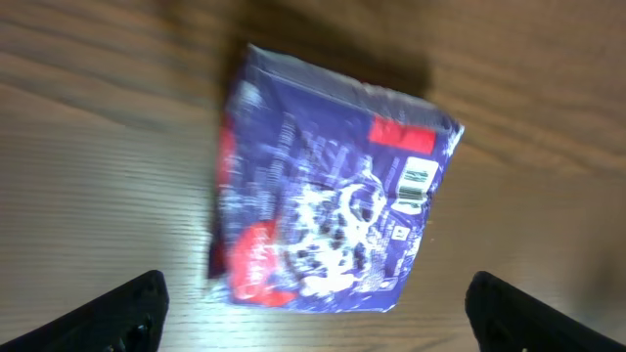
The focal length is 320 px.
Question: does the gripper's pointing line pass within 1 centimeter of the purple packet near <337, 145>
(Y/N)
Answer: N

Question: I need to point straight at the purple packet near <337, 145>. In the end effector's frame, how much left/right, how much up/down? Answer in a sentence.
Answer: Move the gripper 1.1 centimeters right and 2.1 centimeters up.

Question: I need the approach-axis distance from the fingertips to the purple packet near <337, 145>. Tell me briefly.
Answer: Estimated 6.6 centimeters.

